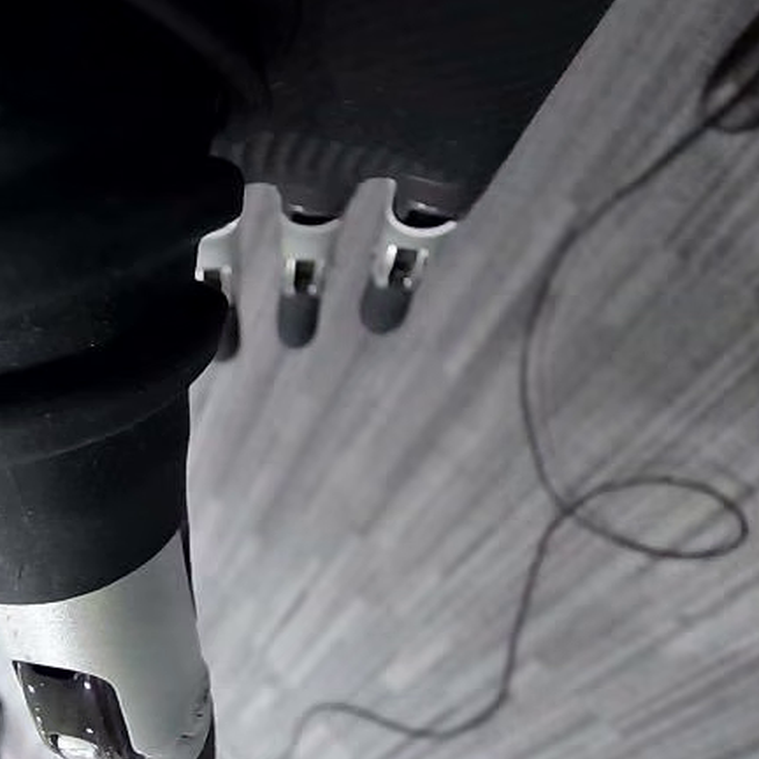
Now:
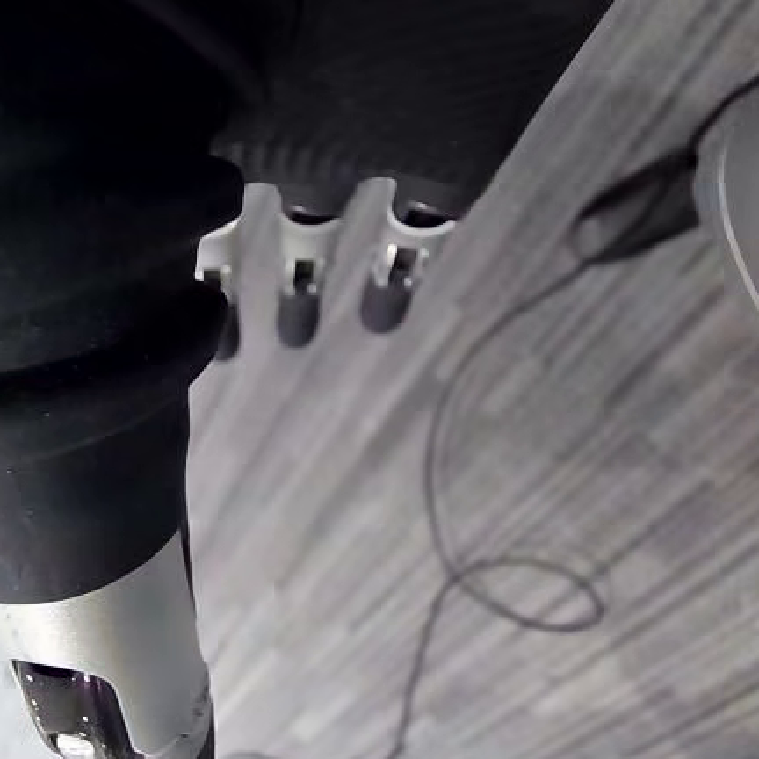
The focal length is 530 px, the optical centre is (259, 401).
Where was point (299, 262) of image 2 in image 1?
on the gripper
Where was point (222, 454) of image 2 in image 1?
[297, 397]
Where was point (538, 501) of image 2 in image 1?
[670, 418]
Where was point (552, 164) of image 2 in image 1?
[685, 13]
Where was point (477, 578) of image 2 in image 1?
[594, 510]
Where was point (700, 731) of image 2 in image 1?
out of view
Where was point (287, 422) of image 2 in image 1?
[367, 356]
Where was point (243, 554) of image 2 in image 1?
[323, 501]
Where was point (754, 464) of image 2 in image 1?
out of view
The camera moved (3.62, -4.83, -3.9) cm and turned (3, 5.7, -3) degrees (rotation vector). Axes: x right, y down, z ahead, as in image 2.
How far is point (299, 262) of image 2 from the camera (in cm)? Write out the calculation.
In image 1: it moves with the camera, so can't triangulate
Depth by eye ≈ 17.7 cm
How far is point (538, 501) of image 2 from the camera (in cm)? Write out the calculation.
In image 1: (670, 418)
Lens distortion: small
Corrected for the turn = (670, 418) rotated by (-3, -5.7, 3) degrees = (591, 463)
Shift in x = 591 - 538 = 53 px
Pixels from centre = 591 - 259 = 332 px
Depth = (focal length × move right - pixels from centre × move ahead) / shift = (530 × 3.62 - 332 × (-3.9)) / 53 = (1918.6 - (-1294.8)) / 53 = 3213.4 / 53 = 60.6 cm
